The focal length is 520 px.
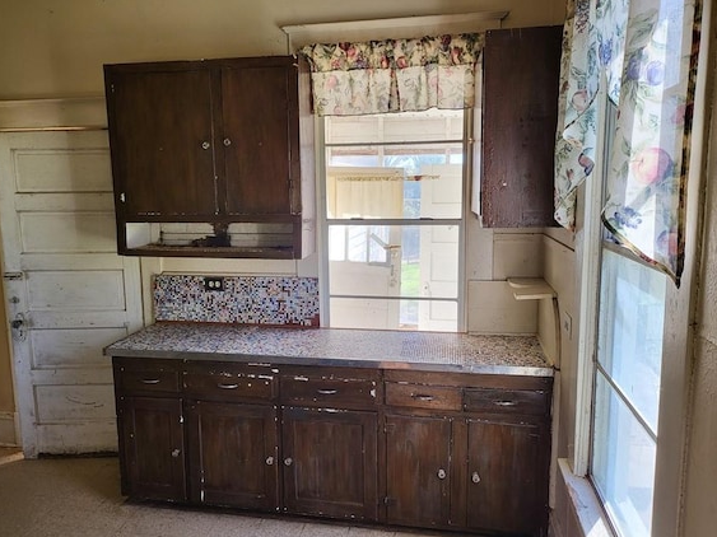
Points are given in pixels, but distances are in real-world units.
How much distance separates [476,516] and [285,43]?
256 cm

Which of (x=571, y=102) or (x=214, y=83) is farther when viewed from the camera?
(x=214, y=83)

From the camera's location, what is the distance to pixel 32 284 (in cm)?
314

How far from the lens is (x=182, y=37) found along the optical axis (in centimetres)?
287

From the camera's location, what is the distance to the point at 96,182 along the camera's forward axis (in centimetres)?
303

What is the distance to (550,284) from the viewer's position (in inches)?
99.7

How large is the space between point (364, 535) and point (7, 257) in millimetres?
2598

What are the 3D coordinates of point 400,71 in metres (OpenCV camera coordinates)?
(0.21, -0.99, 2.64)

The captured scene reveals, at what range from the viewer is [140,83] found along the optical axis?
2.61 m

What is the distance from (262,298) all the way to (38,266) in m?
1.41

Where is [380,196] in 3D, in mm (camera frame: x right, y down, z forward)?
(117, -394, 2870)

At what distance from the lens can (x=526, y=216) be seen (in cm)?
223

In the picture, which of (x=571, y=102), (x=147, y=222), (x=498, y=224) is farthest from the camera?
(x=147, y=222)

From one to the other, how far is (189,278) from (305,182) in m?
0.95

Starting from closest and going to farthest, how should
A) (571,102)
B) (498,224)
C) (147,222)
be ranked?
(571,102)
(498,224)
(147,222)

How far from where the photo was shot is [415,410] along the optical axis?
8.03ft

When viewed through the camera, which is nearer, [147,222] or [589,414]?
[589,414]

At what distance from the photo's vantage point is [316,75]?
107 inches

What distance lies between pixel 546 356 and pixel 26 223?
3.01m

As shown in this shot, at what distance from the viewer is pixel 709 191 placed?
971mm

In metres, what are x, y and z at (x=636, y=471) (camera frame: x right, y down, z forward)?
(0.79, 0.58, 1.53)

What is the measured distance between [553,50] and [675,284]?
1.40 meters
